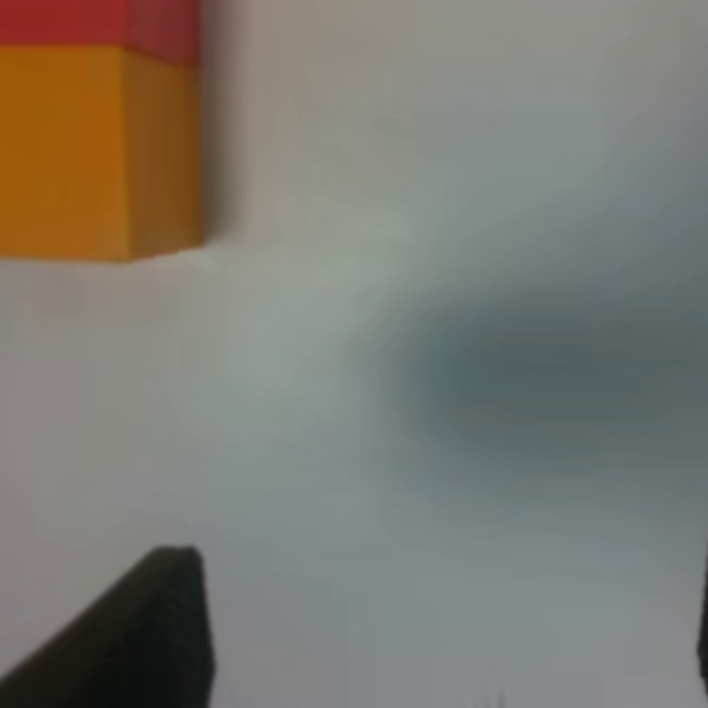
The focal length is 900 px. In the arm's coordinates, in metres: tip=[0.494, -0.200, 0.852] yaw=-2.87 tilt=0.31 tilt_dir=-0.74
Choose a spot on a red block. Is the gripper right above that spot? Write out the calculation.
Red block: at (160, 28)
Going straight down, the gripper lands at: (484, 420)
Gap right in the image ≈ -0.068 m
Gap up in the image ≈ 0.087 m
Image right, in the arm's axes = (cos(yaw), sin(yaw)) = (cos(-2.87), sin(-2.87)) = (-0.963, -0.268)
Image up, in the arm's axes = (-sin(yaw), cos(yaw)) = (0.268, -0.963)
Move = gap right * image right + gap up * image up = -0.068 * (-0.963, -0.268) + 0.087 * (0.268, -0.963) = (0.089, -0.066) m
Target = tip + move = (0.494, -0.200) + (0.089, -0.066) = (0.583, -0.266) m
Distance to move = sqrt(0.089^2 + (-0.066)^2) = 0.111 m
Lined up (within 0.02 m)? 0.111 >= 0.02, so no
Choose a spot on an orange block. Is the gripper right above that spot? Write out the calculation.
Orange block: at (71, 140)
Going straight down, the gripper lands at: (484, 420)
Gap right in the image ≈ -0.078 m
Gap up in the image ≈ 0.062 m
Image right, in the arm's axes = (cos(yaw), sin(yaw)) = (cos(-2.87), sin(-2.87)) = (-0.963, -0.268)
Image up, in the arm's axes = (-sin(yaw), cos(yaw)) = (0.268, -0.963)
Move = gap right * image right + gap up * image up = -0.078 * (-0.963, -0.268) + 0.062 * (0.268, -0.963) = (0.092, -0.039) m
Target = tip + move = (0.494, -0.200) + (0.092, -0.039) = (0.586, -0.239) m
Distance to move = sqrt(0.092^2 + (-0.039)^2) = 0.100 m
Lined up (within 0.02 m)? 0.100 >= 0.02, so no
